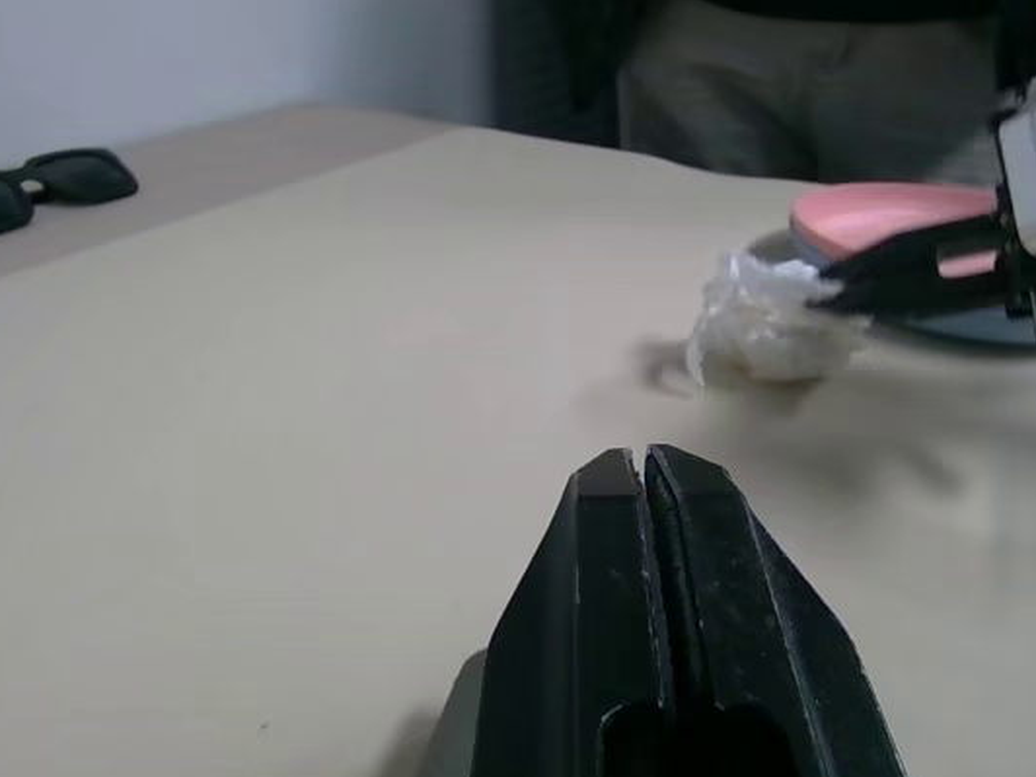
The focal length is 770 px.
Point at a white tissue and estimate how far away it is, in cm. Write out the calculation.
Pixel: (756, 324)
Edges: (774, 264), (778, 381)
Apparent span = √((778 - 774)² + (381 - 264)²) = 117 px
Physical span ≈ 4.8 cm
Depth = focal length × physical span / apparent span = 770 × 4.8 / 117 = 31.6 cm
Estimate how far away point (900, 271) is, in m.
0.276
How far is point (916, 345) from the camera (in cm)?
35.9
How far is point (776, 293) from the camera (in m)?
0.299
